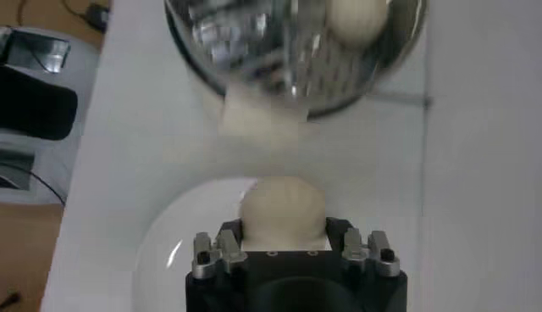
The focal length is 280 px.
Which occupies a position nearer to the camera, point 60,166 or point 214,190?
point 214,190

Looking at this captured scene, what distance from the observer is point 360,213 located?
49.3cm

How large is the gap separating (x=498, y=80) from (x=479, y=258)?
364 millimetres

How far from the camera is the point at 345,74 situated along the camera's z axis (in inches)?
14.11

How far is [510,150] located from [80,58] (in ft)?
4.003

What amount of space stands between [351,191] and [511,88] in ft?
1.390

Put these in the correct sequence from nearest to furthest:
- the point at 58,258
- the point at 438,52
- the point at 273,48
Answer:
1. the point at 273,48
2. the point at 58,258
3. the point at 438,52

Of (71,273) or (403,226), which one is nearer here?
(71,273)

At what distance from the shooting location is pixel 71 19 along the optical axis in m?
1.142

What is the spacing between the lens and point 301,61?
0.349 metres

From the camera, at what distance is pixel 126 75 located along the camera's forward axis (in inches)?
17.88

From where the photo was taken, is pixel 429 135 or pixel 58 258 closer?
pixel 58 258

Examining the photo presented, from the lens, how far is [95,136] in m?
0.433

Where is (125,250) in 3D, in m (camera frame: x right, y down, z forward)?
(-0.224, 0.135, 0.420)

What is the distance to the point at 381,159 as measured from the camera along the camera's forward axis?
0.512 metres

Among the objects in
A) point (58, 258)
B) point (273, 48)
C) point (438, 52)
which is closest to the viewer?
point (273, 48)

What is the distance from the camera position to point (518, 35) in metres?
0.600

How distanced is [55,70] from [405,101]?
3.613 ft

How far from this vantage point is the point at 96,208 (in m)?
0.421

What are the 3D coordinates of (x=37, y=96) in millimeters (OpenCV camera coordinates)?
(-682, -188, 799)

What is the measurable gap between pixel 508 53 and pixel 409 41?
0.469 meters

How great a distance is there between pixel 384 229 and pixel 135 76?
0.501m

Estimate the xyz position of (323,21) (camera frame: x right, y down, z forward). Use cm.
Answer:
(6.4, -18.0, 35.8)
